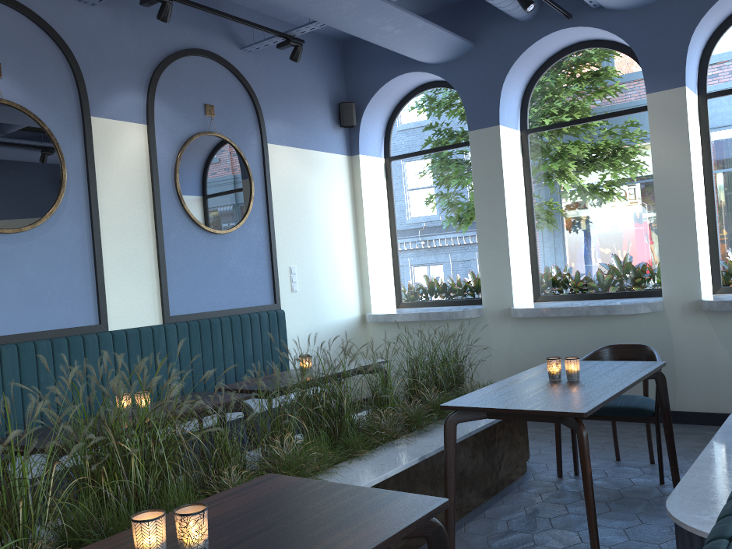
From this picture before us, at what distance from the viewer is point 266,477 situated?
89.9 inches

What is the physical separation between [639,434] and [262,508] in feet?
13.7

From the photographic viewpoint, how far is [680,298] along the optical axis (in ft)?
18.2

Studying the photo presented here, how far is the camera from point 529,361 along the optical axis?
631 cm

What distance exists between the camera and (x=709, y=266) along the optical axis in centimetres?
577

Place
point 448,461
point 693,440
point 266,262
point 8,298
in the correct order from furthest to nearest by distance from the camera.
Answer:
point 266,262 > point 693,440 > point 8,298 > point 448,461

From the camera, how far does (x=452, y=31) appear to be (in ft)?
21.7

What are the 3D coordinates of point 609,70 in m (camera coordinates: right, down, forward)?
(2.20, -1.85, 6.26)

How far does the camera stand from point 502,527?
12.0 feet

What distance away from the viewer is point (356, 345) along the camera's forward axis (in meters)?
7.24

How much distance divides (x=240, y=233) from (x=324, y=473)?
3.20 metres

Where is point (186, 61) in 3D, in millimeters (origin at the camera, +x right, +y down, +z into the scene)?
(-1464, -1734, 5643)

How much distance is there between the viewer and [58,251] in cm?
464

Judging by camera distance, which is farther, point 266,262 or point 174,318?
point 266,262

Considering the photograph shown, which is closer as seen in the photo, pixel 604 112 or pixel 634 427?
pixel 634 427

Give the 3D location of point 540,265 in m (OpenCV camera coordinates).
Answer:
(1.70, -0.08, 6.73)

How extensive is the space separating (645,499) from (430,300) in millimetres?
3799

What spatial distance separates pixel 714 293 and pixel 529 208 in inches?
71.3

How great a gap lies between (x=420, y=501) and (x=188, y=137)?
4.37 m

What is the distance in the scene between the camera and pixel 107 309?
4908 mm

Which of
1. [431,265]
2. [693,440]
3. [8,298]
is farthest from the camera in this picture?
[431,265]

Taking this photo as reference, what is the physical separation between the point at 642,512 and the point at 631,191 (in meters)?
3.31

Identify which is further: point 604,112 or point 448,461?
point 604,112
